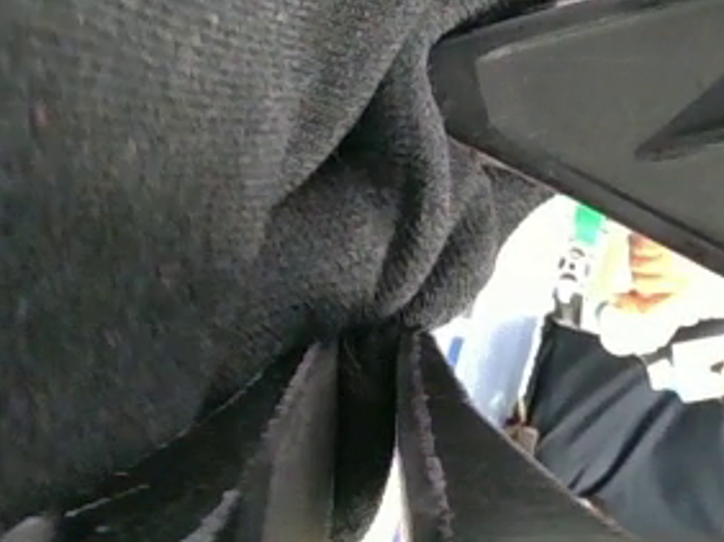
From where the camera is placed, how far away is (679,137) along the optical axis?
0.143 metres

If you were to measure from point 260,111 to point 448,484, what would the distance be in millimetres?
53

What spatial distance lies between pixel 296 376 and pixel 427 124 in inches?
1.66

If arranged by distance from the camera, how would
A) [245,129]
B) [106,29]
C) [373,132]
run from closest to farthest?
[106,29] < [245,129] < [373,132]

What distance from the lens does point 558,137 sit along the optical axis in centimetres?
14.2

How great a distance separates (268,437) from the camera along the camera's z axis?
10.0 centimetres

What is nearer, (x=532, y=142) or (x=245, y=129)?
(x=245, y=129)

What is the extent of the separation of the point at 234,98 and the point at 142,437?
0.041 m

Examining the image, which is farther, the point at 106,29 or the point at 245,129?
the point at 245,129

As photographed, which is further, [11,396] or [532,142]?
[532,142]

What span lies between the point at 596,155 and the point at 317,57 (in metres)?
0.044

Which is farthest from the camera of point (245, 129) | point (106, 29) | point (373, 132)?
point (373, 132)

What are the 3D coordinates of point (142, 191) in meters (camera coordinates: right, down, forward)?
(-0.022, -0.008, 0.101)

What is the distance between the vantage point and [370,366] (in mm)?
148

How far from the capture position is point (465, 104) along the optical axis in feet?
0.468

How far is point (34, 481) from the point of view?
10.3 centimetres

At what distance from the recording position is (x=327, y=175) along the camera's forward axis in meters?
0.145

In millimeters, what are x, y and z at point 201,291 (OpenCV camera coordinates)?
(-19, 2, 120)

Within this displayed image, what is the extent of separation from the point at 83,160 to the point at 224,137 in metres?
0.025

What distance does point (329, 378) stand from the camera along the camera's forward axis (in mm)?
137

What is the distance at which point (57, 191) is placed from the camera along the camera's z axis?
0.293 feet

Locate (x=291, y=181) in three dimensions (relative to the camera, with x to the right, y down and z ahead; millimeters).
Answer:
(-9, -12, 136)
